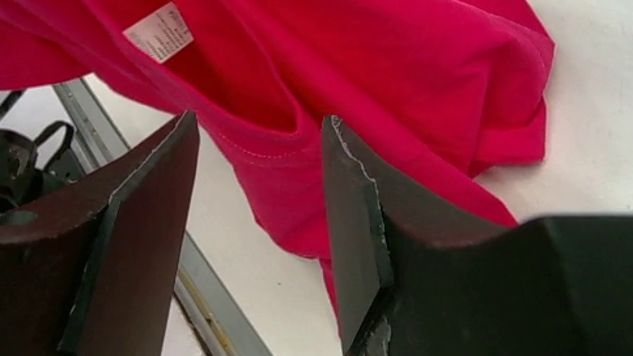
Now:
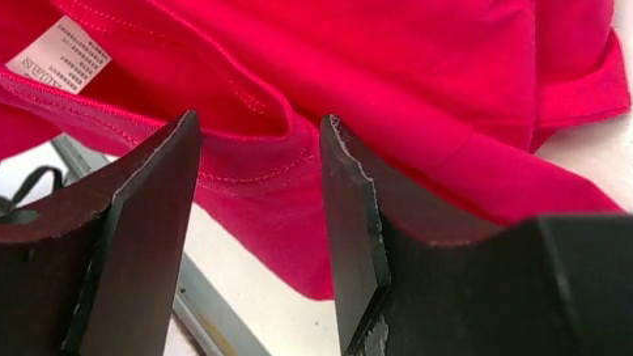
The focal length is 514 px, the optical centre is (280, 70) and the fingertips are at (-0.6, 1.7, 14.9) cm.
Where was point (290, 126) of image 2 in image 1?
[298, 125]
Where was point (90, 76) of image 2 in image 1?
[173, 52]
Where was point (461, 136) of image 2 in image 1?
[418, 151]
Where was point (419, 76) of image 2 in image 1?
[398, 105]
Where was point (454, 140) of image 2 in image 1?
[413, 153]
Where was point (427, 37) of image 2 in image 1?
[408, 79]
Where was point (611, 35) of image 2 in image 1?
[540, 103]
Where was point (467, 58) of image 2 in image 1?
[434, 98]
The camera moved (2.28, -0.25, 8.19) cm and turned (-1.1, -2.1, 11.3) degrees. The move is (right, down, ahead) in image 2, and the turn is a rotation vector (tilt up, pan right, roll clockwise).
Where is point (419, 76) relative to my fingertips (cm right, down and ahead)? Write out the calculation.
Match in image 1: (398, 105)
Lens distortion: small
Corrected for the turn = (398, 105) rotated by (1.1, 2.1, -11.3) degrees = (421, 70)
Parallax in y = 70 - 76 = -6 px, too small to triangulate
Depth by eye: about 21.6 cm
Right of the camera = (x - centre x) * depth / focal length = (419 - 280) * 21.6 / 514 = 5.8 cm
Down from the camera = (y - centre y) * depth / focal length = (76 - 70) * 21.6 / 514 = 0.3 cm
From the fingertips = (right, down, depth) - fingertips = (5.8, 0.3, 21.6) - (-0.6, 1.7, 14.9) = (6.4, -1.4, 6.7) cm
Would the fingertips close on that exact spot? no
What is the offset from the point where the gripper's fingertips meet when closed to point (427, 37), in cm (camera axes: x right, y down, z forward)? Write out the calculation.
Match in image 1: (408, 79)
Lens distortion: small
Corrected for the turn = (408, 79) rotated by (1.1, 2.1, -11.3) degrees = (426, 42)
Parallax in y = 42 - 37 = 5 px, too small to triangulate
Depth by eye: about 21.0 cm
Right of the camera = (x - centre x) * depth / focal length = (427 - 280) * 21.0 / 514 = 6.0 cm
Down from the camera = (y - centre y) * depth / focal length = (37 - 70) * 21.0 / 514 = -1.3 cm
From the fingertips = (right, down, depth) - fingertips = (6.0, -1.3, 21.0) - (-0.6, 1.7, 14.9) = (6.6, -3.0, 6.1) cm
Would the fingertips close on that exact spot? no
